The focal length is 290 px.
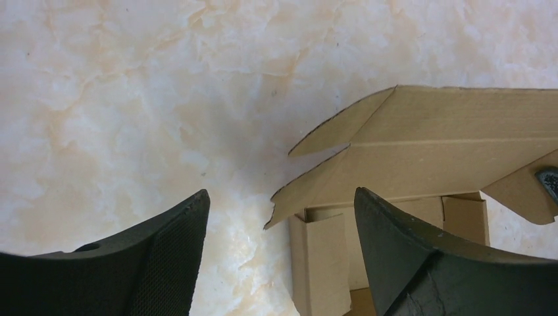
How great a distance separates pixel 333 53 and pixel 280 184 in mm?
144

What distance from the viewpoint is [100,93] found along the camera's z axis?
239mm

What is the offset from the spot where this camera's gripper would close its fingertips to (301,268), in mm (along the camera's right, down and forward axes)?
(15, 73, 88)

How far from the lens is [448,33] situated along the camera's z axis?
12.92 inches

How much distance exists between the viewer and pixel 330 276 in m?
0.234

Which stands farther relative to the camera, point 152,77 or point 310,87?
point 310,87

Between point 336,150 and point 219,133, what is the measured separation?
0.114 meters

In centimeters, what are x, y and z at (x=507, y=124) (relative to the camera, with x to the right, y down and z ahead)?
(12.4, -1.9, 15.6)

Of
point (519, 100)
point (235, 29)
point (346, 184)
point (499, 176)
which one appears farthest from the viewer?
point (235, 29)

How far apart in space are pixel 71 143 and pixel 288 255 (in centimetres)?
21.3

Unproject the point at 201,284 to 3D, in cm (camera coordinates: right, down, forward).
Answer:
(-7.4, 11.3, 25.5)

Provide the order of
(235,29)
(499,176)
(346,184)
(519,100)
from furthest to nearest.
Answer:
1. (235,29)
2. (499,176)
3. (346,184)
4. (519,100)

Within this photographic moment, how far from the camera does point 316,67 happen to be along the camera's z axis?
287 millimetres

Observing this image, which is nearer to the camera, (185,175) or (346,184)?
(346,184)

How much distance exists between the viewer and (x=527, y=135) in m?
0.174

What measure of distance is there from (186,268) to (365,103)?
0.100 meters

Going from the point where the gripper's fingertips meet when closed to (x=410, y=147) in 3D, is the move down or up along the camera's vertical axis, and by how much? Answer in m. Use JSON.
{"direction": "up", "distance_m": 0.026}

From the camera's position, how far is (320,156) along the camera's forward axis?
0.286 m

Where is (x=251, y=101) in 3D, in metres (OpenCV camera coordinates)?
(-0.030, -0.054, 0.270)

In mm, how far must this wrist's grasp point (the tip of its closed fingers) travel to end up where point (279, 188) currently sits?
126

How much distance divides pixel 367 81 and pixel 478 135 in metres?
0.155

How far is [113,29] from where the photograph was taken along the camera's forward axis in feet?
0.795

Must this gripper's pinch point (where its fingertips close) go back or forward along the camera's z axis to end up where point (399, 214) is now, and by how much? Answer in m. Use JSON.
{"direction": "back", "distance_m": 0.044}

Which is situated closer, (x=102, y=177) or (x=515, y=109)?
(x=515, y=109)

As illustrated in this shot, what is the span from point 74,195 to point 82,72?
0.103 metres

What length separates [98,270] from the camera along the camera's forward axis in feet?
0.193

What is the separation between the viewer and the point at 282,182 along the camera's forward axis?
0.904 ft
